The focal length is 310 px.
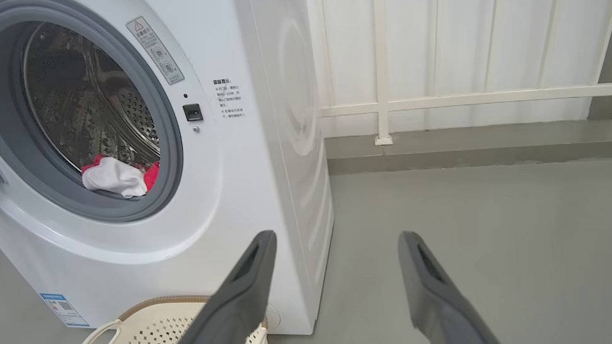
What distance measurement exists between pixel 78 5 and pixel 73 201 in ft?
1.061

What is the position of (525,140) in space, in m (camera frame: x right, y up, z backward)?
(0.860, 0.126, -1.175)

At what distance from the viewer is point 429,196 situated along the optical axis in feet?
3.439

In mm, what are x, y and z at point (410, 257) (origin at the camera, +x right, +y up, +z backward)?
(32, -27, -91)

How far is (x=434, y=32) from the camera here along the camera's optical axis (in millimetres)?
1234

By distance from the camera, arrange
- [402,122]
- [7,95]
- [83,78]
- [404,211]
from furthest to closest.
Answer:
[402,122] > [404,211] > [83,78] > [7,95]

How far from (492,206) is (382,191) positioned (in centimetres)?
36.7

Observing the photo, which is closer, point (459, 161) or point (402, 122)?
point (459, 161)

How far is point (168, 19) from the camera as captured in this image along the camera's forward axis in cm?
37.4

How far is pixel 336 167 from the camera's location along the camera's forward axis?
1305 millimetres

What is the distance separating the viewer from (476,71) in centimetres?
125.6

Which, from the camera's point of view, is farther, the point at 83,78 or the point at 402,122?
the point at 402,122

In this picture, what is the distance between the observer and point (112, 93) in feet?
2.783

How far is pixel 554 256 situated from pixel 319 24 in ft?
3.697

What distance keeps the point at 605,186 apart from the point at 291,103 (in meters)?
1.082

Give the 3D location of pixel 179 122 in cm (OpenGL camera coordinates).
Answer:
(-17.4, 6.6, -45.0)

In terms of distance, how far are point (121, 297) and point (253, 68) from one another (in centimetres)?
53.8

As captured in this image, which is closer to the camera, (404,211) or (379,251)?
(379,251)

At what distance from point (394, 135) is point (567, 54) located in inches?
28.50

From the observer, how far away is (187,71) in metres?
0.415

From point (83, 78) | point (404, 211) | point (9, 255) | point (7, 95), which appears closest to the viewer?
point (7, 95)

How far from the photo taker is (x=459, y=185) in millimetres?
1080

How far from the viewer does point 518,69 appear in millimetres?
1202
